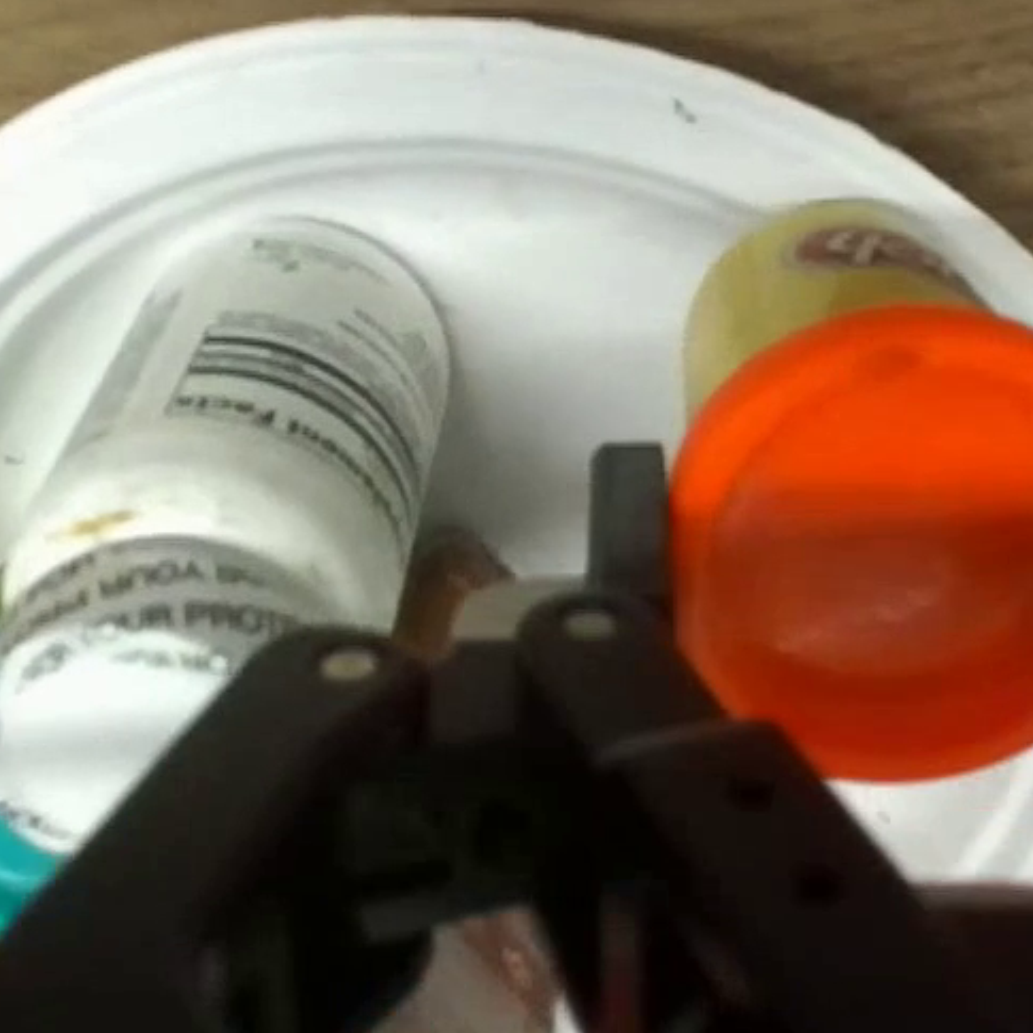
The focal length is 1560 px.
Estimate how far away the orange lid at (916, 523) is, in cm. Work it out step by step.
True size ≈ 4.9 cm
Endpoints: (916, 307), (916, 778)
Size in the image = 778 - 307 = 471 px
Distance from the camera = focal length * true size / size in the image = 1560 * 4.9 / 471 = 16.2 cm
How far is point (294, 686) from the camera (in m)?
0.114
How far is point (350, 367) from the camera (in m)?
0.205
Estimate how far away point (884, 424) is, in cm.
15.2
